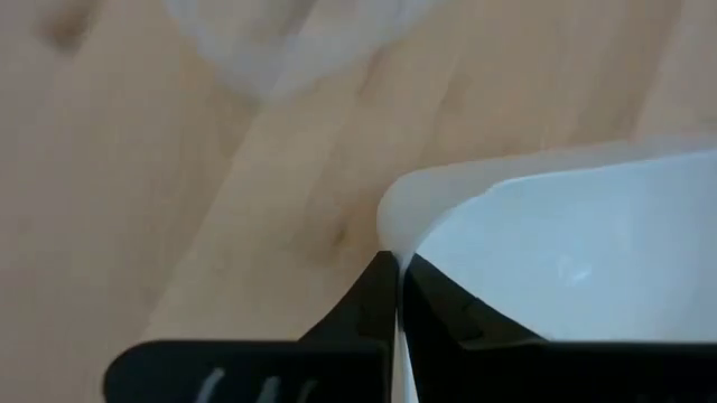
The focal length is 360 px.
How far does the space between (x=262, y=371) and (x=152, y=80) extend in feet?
0.67

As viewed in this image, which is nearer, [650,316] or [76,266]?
[76,266]

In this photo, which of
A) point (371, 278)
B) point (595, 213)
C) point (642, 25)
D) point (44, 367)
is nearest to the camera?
point (371, 278)

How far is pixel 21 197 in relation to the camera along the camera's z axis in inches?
7.03

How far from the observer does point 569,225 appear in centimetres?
23.4

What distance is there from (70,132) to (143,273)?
0.08m

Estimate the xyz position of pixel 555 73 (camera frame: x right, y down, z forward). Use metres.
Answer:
(0.133, -0.088, 0.245)

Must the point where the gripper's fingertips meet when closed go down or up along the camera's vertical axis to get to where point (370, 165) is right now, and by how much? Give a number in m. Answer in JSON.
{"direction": "up", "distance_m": 0.041}

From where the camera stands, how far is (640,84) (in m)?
0.26

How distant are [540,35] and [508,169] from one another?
3.78 inches

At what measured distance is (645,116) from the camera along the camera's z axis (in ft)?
0.85

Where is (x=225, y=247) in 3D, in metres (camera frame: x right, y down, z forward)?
(-0.072, 0.024, 0.197)

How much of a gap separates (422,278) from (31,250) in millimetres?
200

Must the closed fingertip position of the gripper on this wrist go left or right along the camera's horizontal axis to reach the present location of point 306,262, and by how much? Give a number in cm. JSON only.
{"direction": "left", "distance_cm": 4.0}

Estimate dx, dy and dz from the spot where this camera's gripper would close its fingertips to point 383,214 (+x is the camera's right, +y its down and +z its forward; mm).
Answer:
(4, -12, 107)

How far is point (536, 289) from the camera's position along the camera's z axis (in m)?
0.23

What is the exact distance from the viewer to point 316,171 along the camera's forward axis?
209mm

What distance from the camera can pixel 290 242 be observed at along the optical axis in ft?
0.67

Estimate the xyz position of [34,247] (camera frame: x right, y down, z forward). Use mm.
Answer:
(-161, 22, 179)

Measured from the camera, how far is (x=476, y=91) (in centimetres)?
23.2

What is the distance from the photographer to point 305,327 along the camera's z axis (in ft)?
0.67

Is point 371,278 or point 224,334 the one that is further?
point 224,334

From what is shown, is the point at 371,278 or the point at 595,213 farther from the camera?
the point at 595,213

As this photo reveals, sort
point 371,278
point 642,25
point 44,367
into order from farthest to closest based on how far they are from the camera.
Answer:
point 642,25, point 44,367, point 371,278

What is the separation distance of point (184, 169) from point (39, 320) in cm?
10.0

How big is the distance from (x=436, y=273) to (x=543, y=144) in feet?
0.63

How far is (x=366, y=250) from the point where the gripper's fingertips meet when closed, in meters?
0.10
